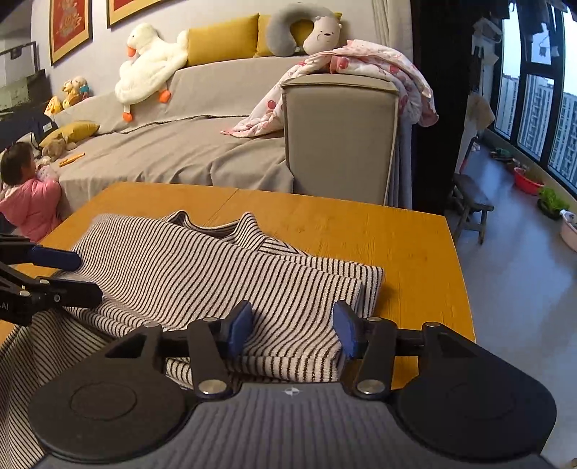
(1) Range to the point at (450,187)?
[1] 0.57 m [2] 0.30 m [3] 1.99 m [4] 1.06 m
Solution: [4] 1.06 m
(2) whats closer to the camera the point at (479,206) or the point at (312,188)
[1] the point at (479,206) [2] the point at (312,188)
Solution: [2] the point at (312,188)
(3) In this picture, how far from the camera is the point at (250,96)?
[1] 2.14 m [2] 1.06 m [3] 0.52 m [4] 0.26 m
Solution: [2] 1.06 m
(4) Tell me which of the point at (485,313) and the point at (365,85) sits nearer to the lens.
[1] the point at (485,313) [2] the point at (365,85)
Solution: [2] the point at (365,85)
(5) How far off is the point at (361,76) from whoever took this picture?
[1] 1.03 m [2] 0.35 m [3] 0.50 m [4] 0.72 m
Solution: [3] 0.50 m
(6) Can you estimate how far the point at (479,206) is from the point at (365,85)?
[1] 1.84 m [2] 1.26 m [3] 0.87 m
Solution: [3] 0.87 m
